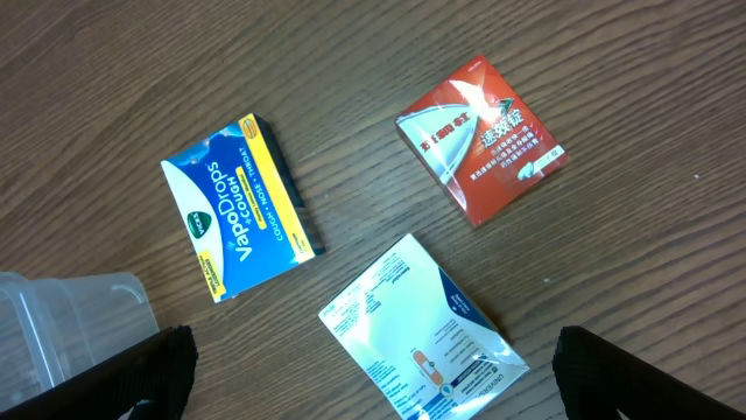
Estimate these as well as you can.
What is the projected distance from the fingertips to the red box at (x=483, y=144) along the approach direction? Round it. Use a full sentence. Along the tool axis, the red box at (x=483, y=144) sits beyond the tool tip by 16 centimeters.
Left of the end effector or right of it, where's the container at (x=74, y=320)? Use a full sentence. From the hand's current position, the container at (x=74, y=320) is to the left.
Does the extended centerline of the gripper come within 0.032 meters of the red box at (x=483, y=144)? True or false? false
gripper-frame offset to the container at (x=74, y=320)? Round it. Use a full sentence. The hand-frame displacement from the fingertips to the container at (x=74, y=320) is 18 centimeters left, 9 centimeters down and 11 centimeters forward.
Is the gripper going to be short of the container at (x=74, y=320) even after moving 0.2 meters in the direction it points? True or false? false
